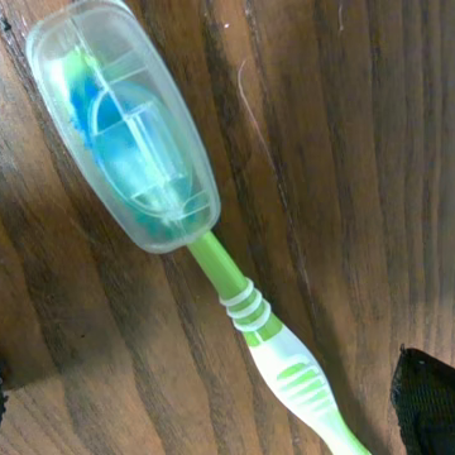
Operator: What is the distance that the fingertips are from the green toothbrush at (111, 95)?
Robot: ~6.3 centimetres
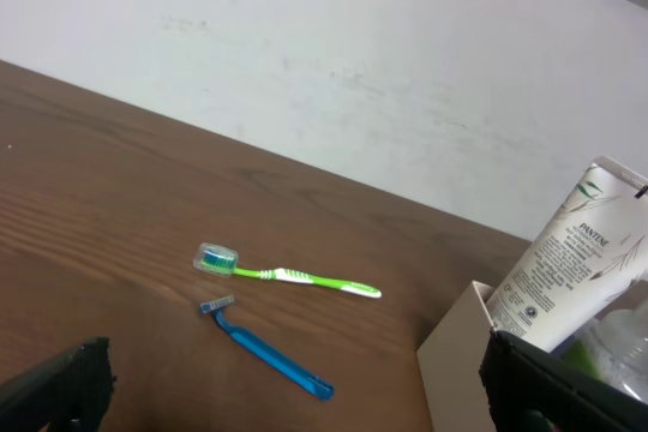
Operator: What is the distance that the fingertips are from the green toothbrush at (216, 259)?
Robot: ~25.3 centimetres
